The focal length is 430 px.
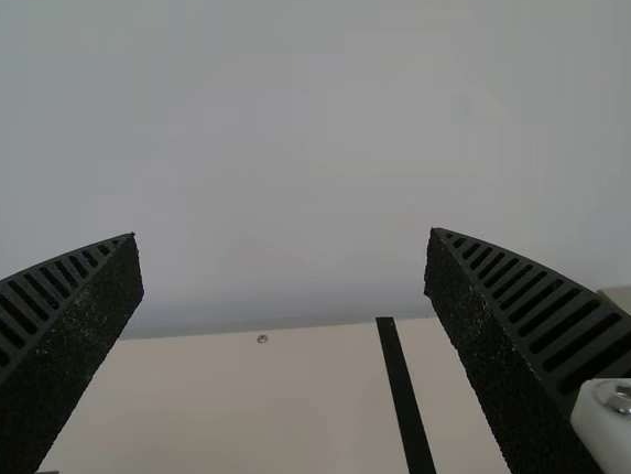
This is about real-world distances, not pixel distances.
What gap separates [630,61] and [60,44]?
0.619m

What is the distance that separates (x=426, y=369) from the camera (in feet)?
1.592

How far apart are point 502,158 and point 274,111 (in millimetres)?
280

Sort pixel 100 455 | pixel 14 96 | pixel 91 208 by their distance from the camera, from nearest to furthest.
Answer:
pixel 100 455
pixel 14 96
pixel 91 208

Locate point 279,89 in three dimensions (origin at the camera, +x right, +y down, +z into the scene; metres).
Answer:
(-0.041, -0.164, 0.485)

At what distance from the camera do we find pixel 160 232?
0.565 m

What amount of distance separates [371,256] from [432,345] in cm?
14.0

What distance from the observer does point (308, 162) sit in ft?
1.726

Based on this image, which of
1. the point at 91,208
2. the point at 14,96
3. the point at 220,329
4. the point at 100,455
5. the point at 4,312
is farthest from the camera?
the point at 220,329

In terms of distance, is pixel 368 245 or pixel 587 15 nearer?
pixel 587 15

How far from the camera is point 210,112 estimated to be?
1.628 feet

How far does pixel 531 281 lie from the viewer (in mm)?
89

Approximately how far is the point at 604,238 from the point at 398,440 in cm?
40.4

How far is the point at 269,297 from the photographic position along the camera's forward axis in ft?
1.976

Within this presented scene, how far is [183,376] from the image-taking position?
1.646 feet

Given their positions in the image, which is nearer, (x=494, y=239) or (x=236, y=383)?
(x=236, y=383)

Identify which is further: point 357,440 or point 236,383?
point 236,383

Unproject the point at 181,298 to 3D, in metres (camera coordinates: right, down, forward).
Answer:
(-0.189, 0.086, 0.603)

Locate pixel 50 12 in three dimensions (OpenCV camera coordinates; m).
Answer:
(-0.275, -0.232, 0.446)

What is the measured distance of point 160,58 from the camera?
1.536ft

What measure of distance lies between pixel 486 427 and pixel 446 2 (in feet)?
1.400

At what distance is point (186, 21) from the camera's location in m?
0.451

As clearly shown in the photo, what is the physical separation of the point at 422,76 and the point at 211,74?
23.2 cm
